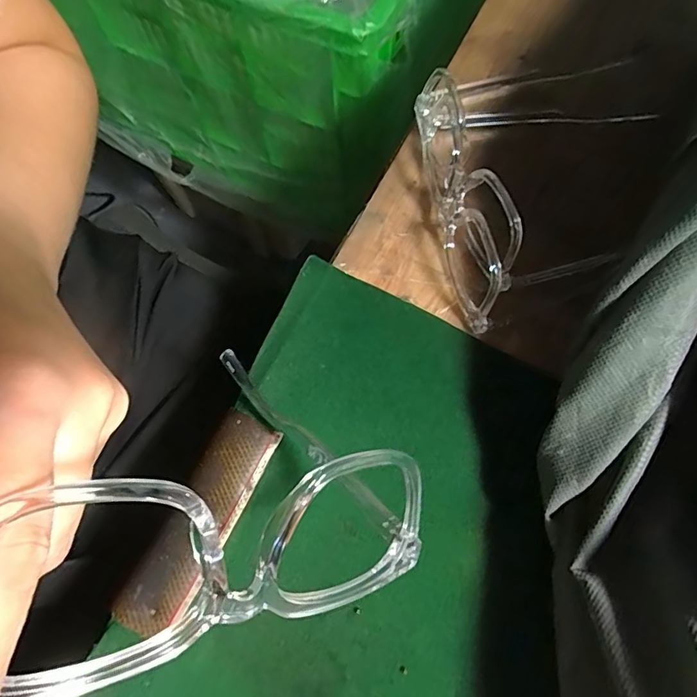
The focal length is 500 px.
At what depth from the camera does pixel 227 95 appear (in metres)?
0.610

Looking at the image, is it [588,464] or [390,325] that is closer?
[588,464]

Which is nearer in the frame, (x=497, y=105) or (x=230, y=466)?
(x=230, y=466)

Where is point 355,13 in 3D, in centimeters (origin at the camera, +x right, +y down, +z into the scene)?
(0.7, -30.6, 45.3)

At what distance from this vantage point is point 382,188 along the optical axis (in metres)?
0.332

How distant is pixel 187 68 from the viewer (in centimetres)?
60.6

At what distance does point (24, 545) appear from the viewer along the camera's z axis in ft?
0.336

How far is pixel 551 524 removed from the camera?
23.6 cm

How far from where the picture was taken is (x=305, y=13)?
0.451 meters

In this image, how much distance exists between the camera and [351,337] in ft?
0.982

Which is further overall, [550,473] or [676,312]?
[550,473]

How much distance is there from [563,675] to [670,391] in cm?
14.0

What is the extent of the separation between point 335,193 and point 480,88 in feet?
1.130

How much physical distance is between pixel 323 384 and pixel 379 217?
0.117 m

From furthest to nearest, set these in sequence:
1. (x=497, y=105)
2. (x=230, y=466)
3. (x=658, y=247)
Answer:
(x=497, y=105) > (x=230, y=466) > (x=658, y=247)

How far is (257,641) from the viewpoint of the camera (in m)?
0.251

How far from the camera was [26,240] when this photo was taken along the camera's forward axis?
162mm

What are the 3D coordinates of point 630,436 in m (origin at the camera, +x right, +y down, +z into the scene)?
(0.122, 0.038, 0.214)

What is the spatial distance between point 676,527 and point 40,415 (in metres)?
0.231

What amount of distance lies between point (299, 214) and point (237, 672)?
62.7 cm

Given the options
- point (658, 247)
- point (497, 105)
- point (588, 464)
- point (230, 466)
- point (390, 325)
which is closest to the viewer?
point (658, 247)

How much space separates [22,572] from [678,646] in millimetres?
221

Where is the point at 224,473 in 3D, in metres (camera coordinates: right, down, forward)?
(-0.068, 0.068, 0.271)
